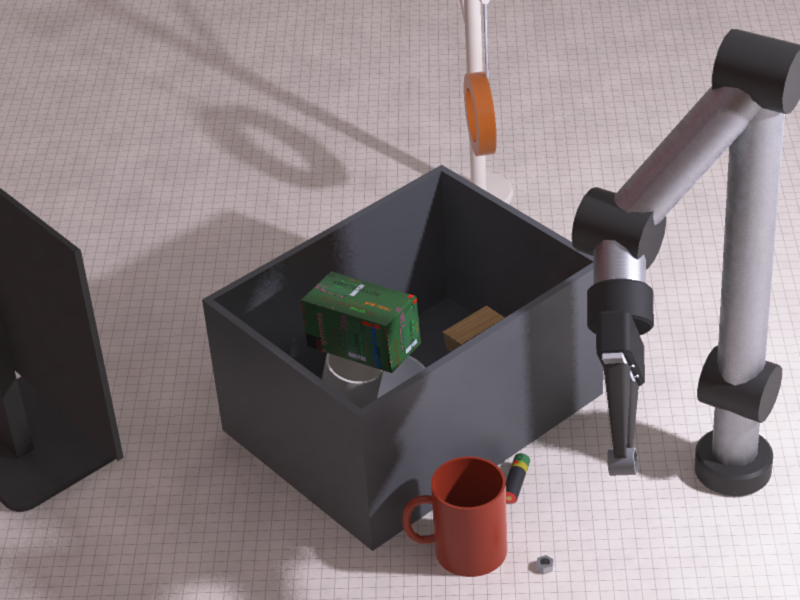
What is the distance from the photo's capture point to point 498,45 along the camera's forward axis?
10.266 feet

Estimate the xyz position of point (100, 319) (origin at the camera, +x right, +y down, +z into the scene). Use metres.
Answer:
(-0.421, 0.027, 2.622)

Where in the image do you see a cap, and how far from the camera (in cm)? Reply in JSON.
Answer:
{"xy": [622, 463], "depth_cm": 191.6}

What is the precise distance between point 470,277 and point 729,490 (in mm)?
483

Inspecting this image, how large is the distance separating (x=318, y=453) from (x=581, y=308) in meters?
0.38

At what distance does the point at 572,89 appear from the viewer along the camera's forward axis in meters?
3.01

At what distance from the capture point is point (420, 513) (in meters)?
2.28

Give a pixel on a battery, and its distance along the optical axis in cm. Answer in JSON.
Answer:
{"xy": [516, 477], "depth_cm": 230.5}

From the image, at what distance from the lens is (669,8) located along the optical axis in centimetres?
319.1

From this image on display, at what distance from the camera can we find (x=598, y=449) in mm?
2364

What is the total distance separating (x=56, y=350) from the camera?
2.18m

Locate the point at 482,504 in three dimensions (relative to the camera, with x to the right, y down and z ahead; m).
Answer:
(0.099, 0.246, 2.246)

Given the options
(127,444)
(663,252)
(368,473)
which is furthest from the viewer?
(663,252)

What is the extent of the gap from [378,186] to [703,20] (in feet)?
2.30

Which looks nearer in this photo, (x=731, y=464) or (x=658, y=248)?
(x=658, y=248)

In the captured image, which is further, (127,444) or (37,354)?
(127,444)

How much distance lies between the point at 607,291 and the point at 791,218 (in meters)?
0.84

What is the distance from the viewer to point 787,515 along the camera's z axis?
225.8cm

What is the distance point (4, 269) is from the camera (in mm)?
2186
